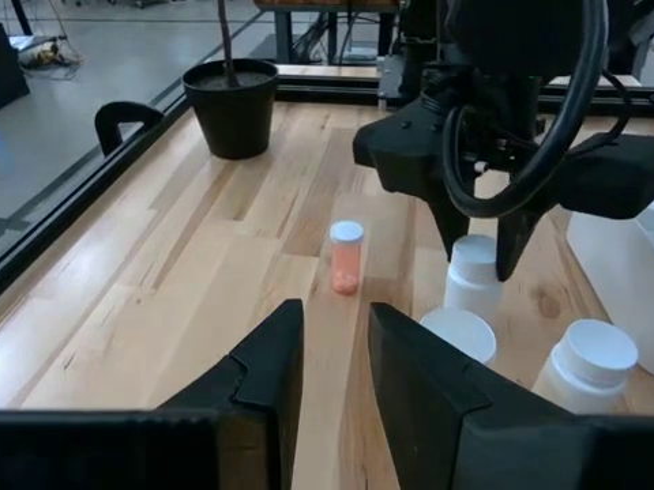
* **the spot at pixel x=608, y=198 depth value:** 9 inches.
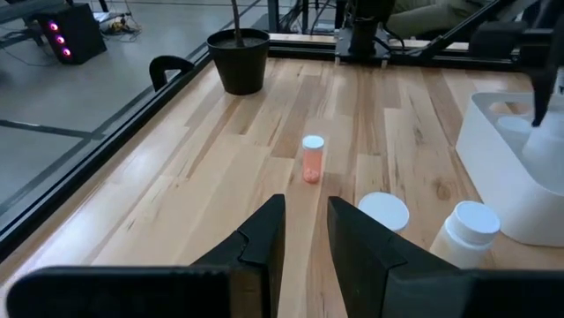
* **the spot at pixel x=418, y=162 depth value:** 16 inches.
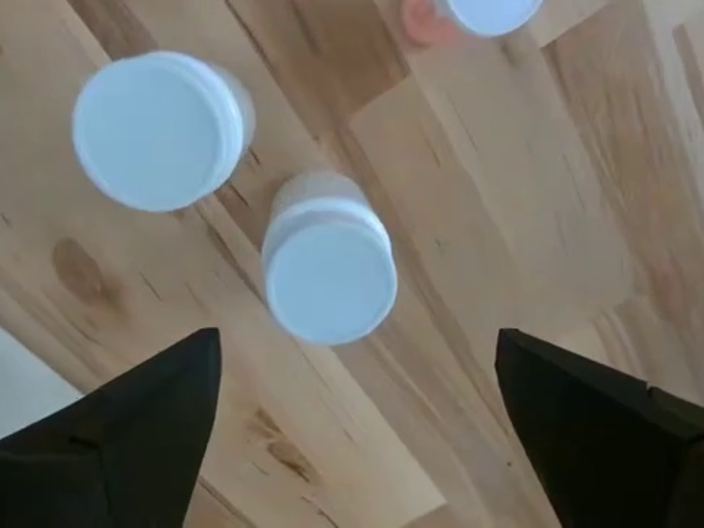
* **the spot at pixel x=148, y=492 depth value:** 3 inches.
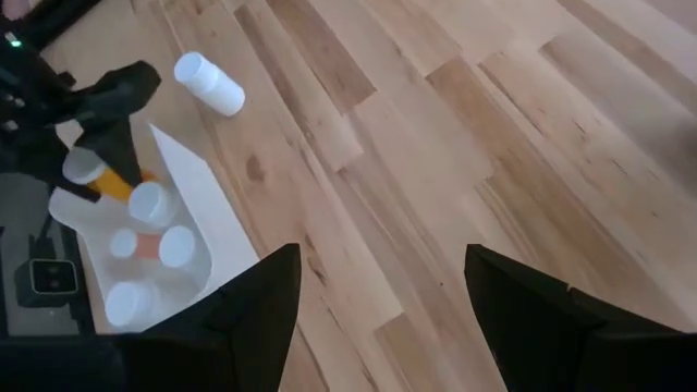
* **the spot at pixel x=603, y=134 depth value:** 11 inches.
